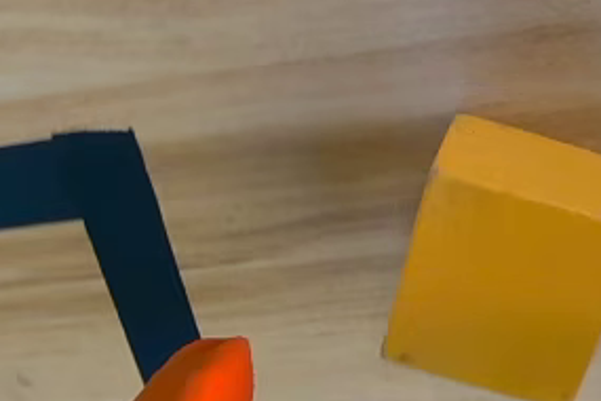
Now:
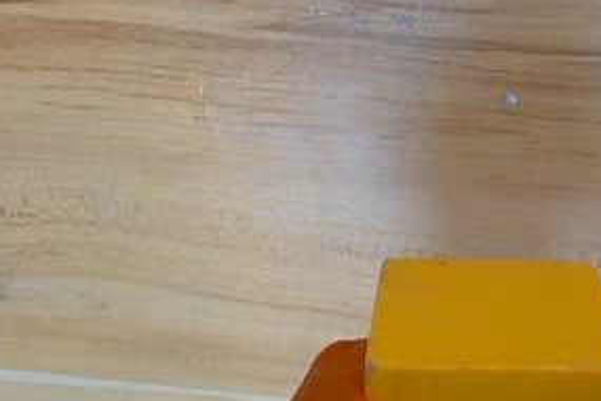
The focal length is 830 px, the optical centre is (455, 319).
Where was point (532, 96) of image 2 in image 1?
out of view
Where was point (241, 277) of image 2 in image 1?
out of view
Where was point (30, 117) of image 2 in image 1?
[278, 350]
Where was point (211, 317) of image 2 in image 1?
out of view
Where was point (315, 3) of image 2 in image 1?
hidden
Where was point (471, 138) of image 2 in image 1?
out of view
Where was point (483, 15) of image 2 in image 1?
out of view
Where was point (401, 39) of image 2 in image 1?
out of view
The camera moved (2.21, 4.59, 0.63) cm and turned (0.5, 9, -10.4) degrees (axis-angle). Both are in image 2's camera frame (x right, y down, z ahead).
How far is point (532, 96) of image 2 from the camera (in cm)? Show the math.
Same point in image 1: out of view, so can't triangulate
Estimated depth ≈ 18.5 cm
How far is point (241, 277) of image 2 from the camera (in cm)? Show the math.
Same point in image 1: out of view, so can't triangulate
Estimated depth ≈ 20.9 cm
